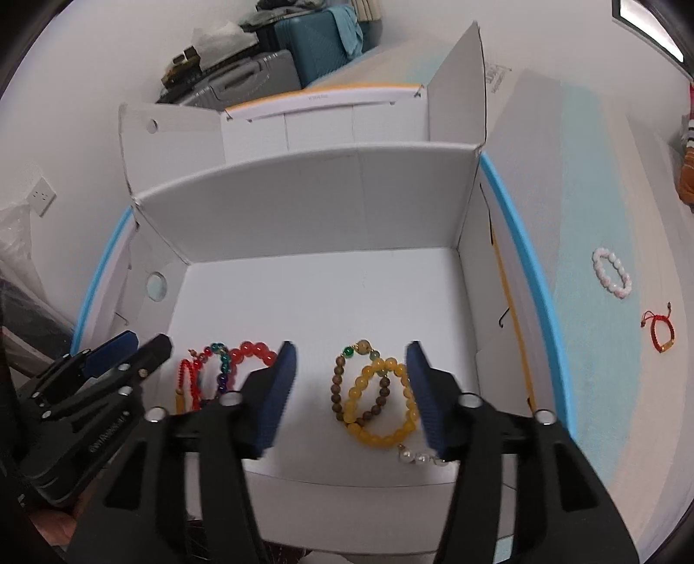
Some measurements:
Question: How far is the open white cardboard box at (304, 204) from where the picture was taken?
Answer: 22.3 cm

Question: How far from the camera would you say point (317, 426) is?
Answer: 19.2 cm

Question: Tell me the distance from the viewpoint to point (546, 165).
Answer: 33.7 cm

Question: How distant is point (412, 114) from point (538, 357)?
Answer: 38.0 cm

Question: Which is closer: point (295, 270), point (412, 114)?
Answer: point (295, 270)

